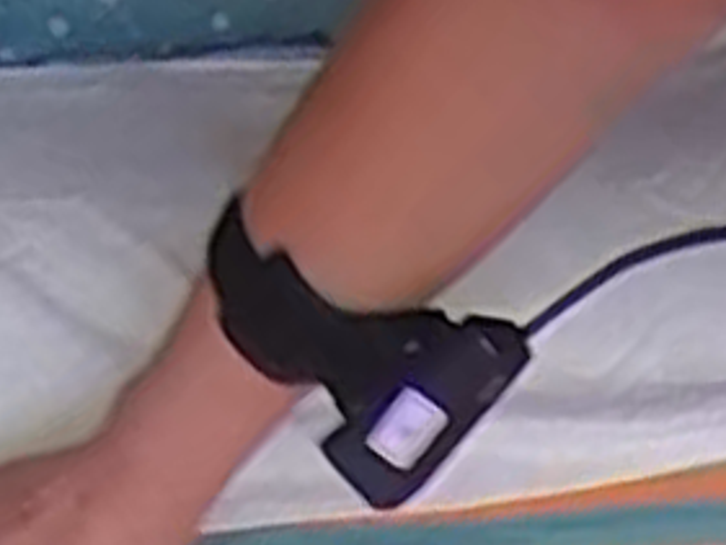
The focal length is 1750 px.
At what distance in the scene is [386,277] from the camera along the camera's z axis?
0.526 m

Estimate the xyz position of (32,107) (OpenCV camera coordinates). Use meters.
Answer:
(-0.156, -0.078, 0.840)

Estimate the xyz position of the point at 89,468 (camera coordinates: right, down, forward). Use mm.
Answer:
(-93, 67, 598)

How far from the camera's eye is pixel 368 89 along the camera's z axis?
0.517 m

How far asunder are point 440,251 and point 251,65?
14.36 inches

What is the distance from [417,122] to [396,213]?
2.7 cm

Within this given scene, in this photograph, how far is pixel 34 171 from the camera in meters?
0.775

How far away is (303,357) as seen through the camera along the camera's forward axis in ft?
1.842

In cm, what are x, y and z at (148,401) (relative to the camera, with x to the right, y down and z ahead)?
(-7.1, 4.3, 58.0)

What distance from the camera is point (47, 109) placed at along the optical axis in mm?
836

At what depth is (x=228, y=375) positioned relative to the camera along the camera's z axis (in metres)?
0.559

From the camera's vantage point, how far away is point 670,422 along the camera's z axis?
719 millimetres

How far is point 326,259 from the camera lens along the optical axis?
1.728ft

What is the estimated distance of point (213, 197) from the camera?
2.588 feet
